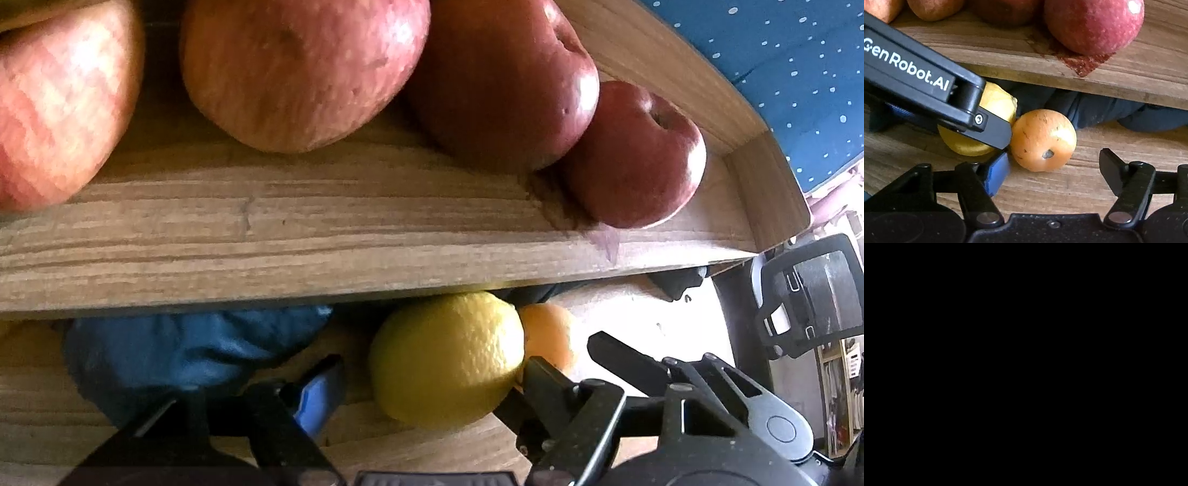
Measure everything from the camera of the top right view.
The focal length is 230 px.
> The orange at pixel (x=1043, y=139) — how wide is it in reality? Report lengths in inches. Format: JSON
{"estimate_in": 1.8}
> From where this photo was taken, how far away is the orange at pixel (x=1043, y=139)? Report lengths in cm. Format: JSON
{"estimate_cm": 14.4}
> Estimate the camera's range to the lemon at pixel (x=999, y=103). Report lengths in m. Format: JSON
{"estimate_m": 0.149}
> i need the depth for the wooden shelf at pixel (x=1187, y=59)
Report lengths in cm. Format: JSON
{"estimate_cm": 16.9}
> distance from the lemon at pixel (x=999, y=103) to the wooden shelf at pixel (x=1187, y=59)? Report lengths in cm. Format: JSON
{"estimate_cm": 15.7}
